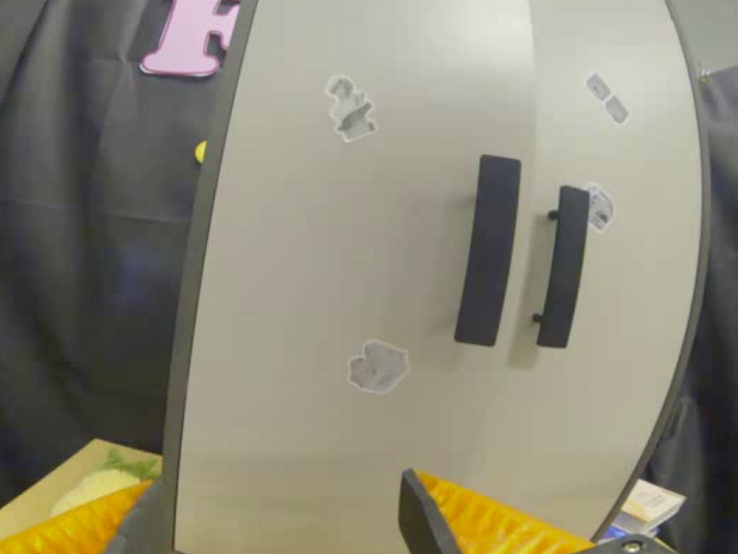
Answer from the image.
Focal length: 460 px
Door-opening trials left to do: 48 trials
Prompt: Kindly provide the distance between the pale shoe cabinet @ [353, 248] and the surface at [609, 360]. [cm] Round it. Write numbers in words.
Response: Twenty-seven centimetres.

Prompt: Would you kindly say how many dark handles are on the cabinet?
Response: There are two dark handles on the cabinet.

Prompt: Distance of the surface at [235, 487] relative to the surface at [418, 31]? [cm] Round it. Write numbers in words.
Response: Fifty-one centimetres.

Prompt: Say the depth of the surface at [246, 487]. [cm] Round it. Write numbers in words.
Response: Thirty-eight centimetres.

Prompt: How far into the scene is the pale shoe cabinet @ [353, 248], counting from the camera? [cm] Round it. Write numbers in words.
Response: Thirty-six centimetres.

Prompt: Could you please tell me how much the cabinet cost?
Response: Can't tell from the photo.

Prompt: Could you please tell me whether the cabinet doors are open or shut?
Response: They look shut.

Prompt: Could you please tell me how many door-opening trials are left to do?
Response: There are 48 trials left to do.

